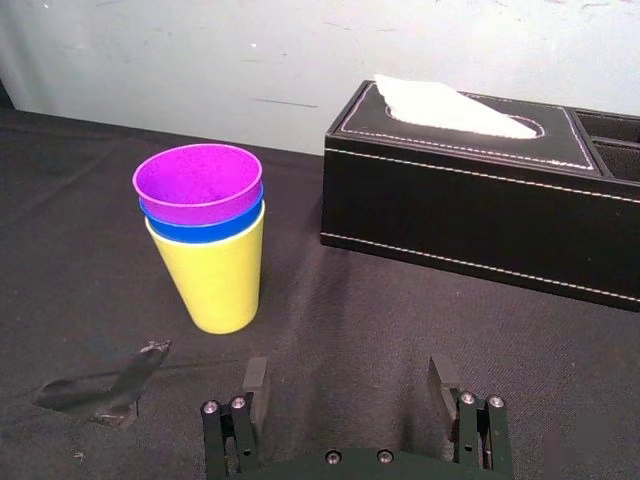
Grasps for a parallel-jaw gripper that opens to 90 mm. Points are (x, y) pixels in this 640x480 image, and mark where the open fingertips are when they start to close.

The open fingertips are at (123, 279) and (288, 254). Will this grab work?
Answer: No

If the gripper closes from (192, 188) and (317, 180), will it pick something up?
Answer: No

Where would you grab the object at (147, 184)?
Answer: [[125, 232], [282, 207]]

